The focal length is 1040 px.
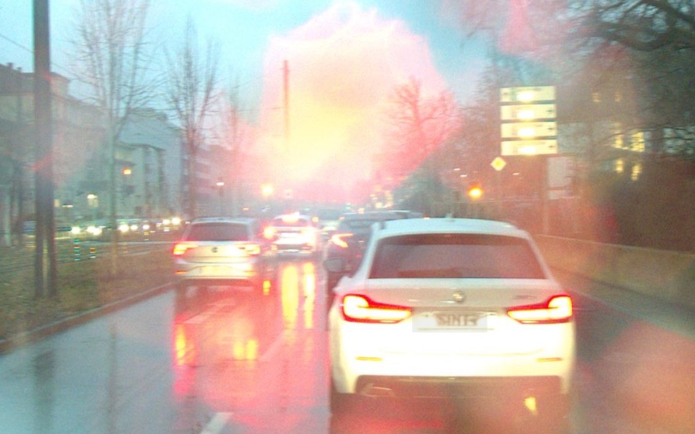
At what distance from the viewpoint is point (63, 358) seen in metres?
10.1

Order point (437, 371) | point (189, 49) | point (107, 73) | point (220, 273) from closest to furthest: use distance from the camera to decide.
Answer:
point (437, 371) < point (220, 273) < point (107, 73) < point (189, 49)

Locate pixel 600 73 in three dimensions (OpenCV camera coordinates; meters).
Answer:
(8.19, -4.43, 33.71)

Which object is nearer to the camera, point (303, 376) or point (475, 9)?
point (303, 376)

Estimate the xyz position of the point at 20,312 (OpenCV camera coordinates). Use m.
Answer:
(-4.71, 1.32, 15.14)

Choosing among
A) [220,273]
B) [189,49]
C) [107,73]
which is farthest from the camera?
[189,49]

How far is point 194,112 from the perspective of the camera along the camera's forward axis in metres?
33.3

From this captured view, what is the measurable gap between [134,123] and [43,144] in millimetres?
5031

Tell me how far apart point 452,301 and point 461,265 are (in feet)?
0.79

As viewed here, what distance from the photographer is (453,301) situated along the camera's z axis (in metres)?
7.12

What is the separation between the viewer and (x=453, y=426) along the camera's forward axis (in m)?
7.03

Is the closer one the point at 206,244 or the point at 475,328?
the point at 475,328

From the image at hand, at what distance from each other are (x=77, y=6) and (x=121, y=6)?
38.0 inches

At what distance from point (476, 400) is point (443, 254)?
0.96m

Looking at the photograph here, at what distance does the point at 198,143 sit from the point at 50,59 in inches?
596

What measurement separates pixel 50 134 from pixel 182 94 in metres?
15.9

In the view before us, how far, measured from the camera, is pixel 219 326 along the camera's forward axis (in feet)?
63.1

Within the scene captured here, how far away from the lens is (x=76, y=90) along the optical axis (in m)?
23.6

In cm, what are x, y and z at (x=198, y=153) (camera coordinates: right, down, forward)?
(-477, -192, 3340)

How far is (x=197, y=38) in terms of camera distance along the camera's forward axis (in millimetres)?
33604

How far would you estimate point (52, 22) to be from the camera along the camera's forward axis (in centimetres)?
1805

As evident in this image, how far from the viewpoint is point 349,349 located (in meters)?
7.18
